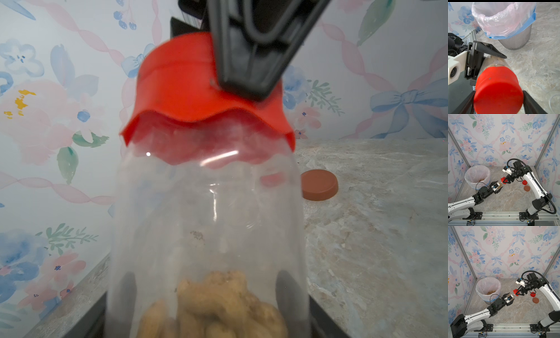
[request] Find the distance between the point at <389, 41> and the camera. Report lengths in cm. Reply in plain English.
[reply] The point at <389, 41> lies at roughly 46.5 cm from the camera.
[request] Compare the depth of the point at <357, 115> and the jar at <208, 222>; which is closer to the camera? Reply in plain English.
[reply] Measured from the camera, the closer of the point at <357, 115> and the jar at <208, 222> is the jar at <208, 222>.
[request] How far back from the lens is the point at <399, 314>? Report lengths in cm. Reply in plain English.
[reply] The point at <399, 314> sits 25.7 cm from the camera.
